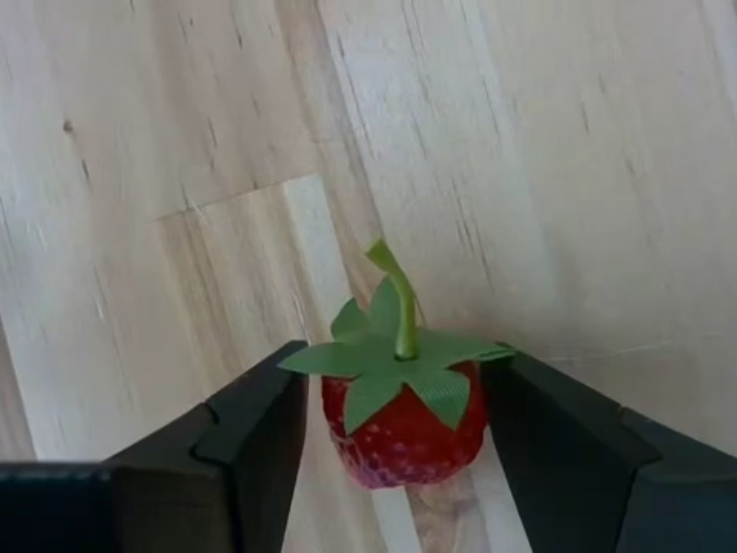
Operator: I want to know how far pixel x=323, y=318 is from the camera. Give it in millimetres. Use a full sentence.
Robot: Pixel x=323, y=318 has a depth from the camera of 116 millimetres.
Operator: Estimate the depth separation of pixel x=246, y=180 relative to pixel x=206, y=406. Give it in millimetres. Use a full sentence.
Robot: The front-to-back separation from pixel x=206, y=406 back to pixel x=246, y=180 is 46 millimetres.
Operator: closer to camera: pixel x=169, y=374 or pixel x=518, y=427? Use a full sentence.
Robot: In the comparison between pixel x=169, y=374 and pixel x=518, y=427, the closer to the camera is pixel x=518, y=427.
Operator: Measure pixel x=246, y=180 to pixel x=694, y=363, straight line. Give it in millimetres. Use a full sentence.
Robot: A straight line from pixel x=246, y=180 to pixel x=694, y=363 would be 109 millimetres long.
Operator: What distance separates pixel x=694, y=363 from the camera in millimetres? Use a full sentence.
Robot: The estimated depth of pixel x=694, y=363 from the camera is 109 millimetres.
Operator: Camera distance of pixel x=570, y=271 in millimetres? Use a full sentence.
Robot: Pixel x=570, y=271 has a depth from the camera of 111 millimetres.
